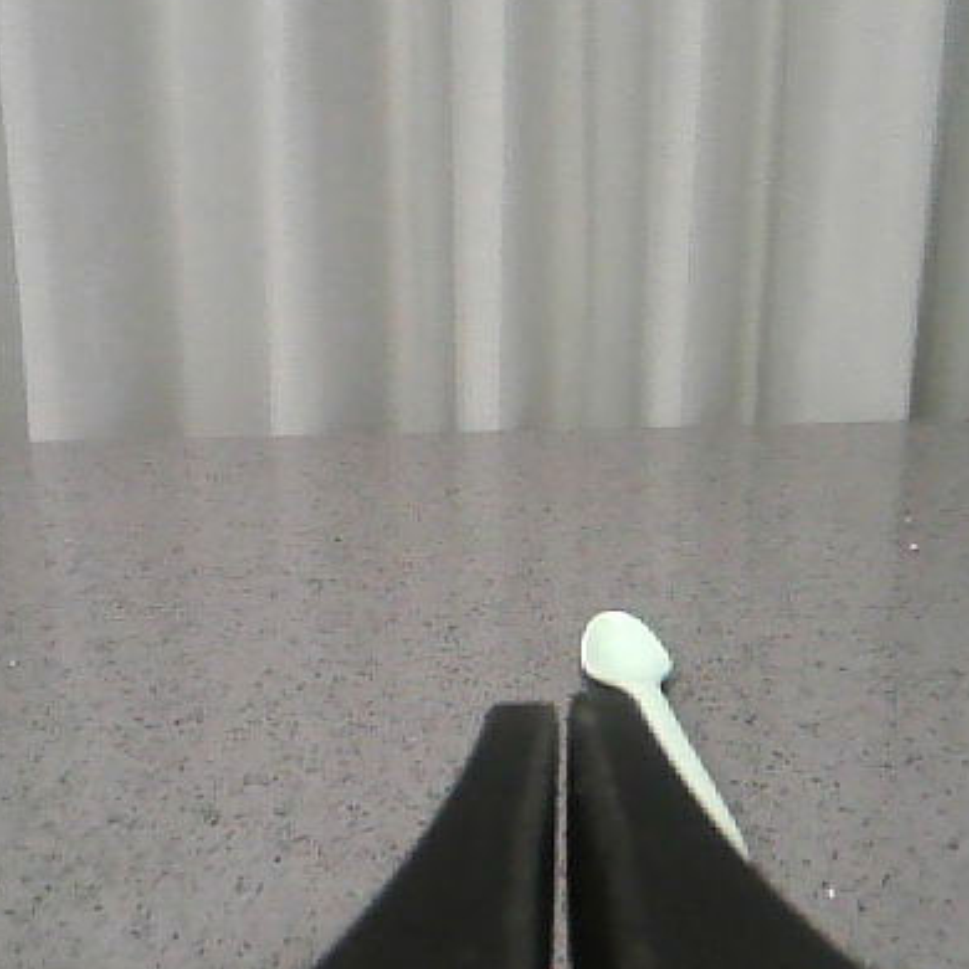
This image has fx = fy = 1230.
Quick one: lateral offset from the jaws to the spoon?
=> Laterally, the spoon lies away from the gripper tips by 2.9 cm to the right.
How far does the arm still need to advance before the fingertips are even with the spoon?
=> The approach-axis offset between the TCP and the spoon is 28.9 cm.
